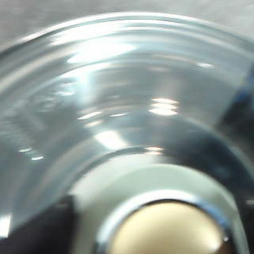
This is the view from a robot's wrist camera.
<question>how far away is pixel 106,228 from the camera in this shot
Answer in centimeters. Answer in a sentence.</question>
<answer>Looking through the camera, pixel 106,228 is about 11.5 cm away.</answer>
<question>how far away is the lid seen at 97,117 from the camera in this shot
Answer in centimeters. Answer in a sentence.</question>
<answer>Looking through the camera, the lid seen at 97,117 is about 21.5 cm away.</answer>
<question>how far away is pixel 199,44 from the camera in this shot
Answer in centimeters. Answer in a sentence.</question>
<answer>Looking through the camera, pixel 199,44 is about 19.0 cm away.</answer>
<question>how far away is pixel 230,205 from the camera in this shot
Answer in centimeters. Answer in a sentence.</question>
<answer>Looking through the camera, pixel 230,205 is about 12.8 cm away.</answer>
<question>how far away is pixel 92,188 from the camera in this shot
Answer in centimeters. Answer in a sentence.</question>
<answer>Looking through the camera, pixel 92,188 is about 21.5 cm away.</answer>
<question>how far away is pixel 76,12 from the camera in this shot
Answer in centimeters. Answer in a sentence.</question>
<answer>Looking through the camera, pixel 76,12 is about 35.0 cm away.</answer>
